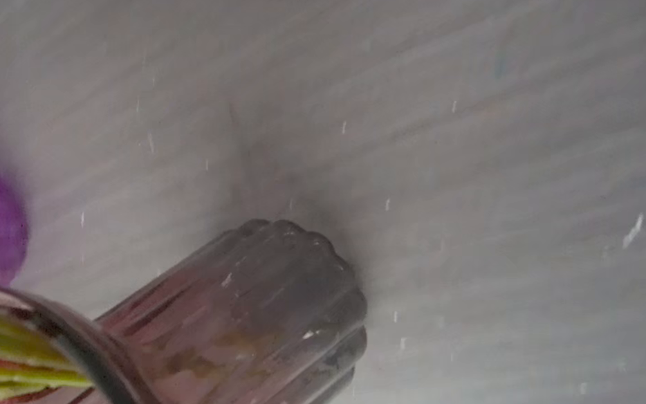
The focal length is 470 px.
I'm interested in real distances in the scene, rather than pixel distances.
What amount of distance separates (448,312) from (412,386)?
44 mm

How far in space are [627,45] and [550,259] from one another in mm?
93

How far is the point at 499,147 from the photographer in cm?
26.2

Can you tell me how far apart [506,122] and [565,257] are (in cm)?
6.6

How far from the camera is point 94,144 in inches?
12.66

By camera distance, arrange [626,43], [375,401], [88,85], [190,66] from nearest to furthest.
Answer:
[626,43]
[375,401]
[190,66]
[88,85]

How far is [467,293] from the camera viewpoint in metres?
0.267

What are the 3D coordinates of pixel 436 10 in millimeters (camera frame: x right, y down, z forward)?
(53, -91, 267)

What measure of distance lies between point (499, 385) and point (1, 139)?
1.287 feet

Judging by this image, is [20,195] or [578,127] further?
[20,195]

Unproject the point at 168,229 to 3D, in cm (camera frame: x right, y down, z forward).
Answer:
(-10.8, 1.8, 30.9)

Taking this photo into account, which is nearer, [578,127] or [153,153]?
[578,127]

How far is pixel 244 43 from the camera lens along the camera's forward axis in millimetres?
292

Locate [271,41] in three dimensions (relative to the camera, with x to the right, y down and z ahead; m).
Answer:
(-0.034, -0.090, 0.288)

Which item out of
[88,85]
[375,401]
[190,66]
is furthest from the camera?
[88,85]

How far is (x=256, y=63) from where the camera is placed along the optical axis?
0.951 ft

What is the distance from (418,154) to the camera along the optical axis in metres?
0.270

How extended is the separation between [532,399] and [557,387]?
0.041ft

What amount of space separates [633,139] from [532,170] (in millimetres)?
38

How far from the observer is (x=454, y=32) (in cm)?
26.5

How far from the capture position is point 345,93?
27.8cm

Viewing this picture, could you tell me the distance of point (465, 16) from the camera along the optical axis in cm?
26.4
